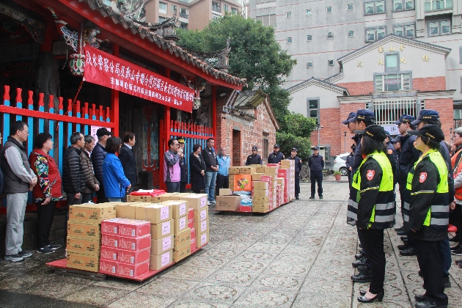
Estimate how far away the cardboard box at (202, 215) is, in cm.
534.0
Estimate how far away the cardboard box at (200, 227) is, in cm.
540.2
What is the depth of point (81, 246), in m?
4.199
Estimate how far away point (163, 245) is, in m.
4.254
